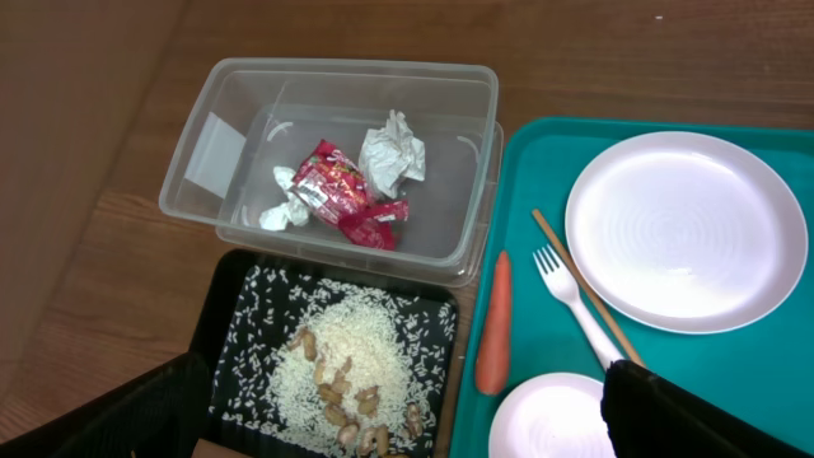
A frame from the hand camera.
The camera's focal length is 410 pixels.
Which side of the black tray @ [238, 438] do I nudge, right or left, so it ends up farther from the middle of the image?
right
Counting everything to the gripper's right as seen by the camera, is the orange carrot one of the things counted?
yes
